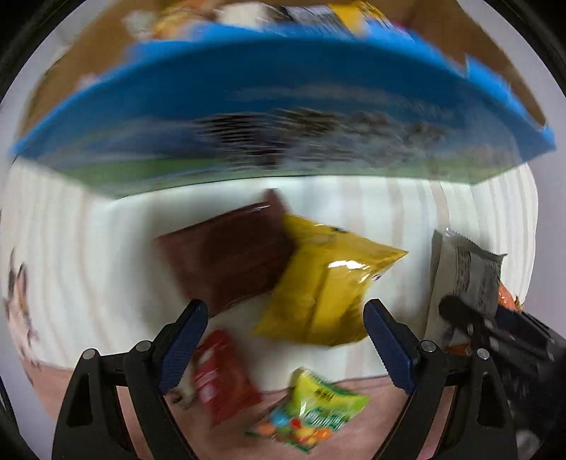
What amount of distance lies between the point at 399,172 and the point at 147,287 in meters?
0.230

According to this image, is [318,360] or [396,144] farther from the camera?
[318,360]

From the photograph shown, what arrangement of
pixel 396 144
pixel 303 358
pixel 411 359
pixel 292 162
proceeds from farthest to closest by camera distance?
pixel 303 358
pixel 292 162
pixel 396 144
pixel 411 359

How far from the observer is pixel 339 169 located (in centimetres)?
14.9

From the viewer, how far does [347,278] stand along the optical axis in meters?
0.132

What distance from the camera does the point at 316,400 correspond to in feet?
0.479

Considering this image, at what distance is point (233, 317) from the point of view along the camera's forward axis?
0.160 m

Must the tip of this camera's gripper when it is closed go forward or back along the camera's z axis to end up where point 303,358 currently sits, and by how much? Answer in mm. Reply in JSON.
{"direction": "forward", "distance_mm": 36}

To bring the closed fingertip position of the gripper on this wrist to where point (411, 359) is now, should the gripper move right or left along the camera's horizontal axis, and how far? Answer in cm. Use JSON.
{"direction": "right", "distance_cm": 4.7}

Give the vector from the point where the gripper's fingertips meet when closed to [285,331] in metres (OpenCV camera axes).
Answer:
(0.001, 0.024, 0.008)

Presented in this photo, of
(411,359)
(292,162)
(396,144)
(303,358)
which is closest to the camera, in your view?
(411,359)

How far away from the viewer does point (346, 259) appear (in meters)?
0.132

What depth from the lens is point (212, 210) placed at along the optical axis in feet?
0.535

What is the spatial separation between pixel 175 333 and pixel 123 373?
0.030m

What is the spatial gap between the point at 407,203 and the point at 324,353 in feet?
0.485

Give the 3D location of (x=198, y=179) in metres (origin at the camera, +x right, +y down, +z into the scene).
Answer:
(-0.063, -0.048, 0.147)

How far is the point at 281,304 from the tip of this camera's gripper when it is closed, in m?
0.009

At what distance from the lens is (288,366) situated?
0.542 ft

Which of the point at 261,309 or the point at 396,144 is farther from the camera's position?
the point at 261,309

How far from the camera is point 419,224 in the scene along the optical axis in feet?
0.542

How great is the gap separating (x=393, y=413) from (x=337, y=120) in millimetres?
279

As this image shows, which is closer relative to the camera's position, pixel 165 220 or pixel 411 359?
pixel 411 359

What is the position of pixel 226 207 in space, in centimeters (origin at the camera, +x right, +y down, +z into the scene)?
(-4.5, -2.9, 16.4)

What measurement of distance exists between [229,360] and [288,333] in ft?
0.186

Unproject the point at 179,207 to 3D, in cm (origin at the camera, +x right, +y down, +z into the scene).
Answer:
(-8.5, -3.0, 16.2)

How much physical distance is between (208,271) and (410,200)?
17.8 centimetres

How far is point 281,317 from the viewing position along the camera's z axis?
0.139m
